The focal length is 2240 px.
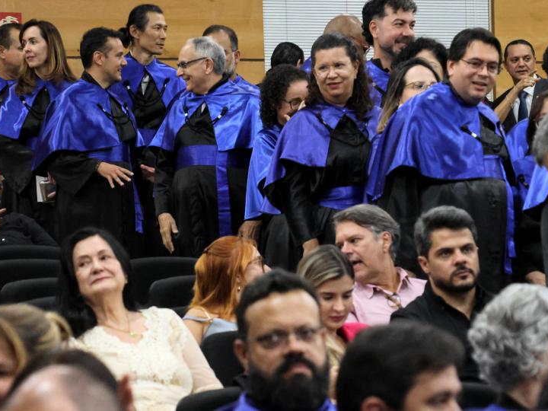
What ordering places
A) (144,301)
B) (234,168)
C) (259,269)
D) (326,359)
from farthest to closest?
(234,168), (144,301), (259,269), (326,359)

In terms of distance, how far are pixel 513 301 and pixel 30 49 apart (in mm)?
7545

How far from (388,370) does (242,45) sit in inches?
472

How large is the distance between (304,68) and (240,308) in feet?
23.5

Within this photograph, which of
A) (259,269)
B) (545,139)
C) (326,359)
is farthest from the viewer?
(259,269)

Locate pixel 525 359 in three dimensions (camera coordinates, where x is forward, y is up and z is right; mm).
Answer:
(5574, -384, 627)

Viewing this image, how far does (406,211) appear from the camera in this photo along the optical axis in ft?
30.6

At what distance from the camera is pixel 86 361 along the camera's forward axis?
13.5ft

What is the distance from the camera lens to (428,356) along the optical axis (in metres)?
4.65

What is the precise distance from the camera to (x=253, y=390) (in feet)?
17.6

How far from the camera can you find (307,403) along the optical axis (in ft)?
17.2

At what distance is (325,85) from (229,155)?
6.94 feet

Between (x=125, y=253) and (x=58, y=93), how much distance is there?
544 centimetres

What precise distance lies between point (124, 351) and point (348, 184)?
2.91m

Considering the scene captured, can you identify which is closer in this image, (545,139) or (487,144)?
(545,139)

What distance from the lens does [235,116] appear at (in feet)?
39.6

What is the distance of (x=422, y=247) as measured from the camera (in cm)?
811

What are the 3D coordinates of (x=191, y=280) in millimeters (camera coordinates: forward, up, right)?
(9030, -302, -333)

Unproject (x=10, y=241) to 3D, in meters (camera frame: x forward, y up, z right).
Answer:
(11.62, -0.19, -1.37)

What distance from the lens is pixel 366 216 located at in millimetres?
8709

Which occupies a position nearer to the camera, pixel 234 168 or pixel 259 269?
pixel 259 269

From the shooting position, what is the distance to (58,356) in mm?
4176

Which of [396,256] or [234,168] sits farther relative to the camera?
[234,168]
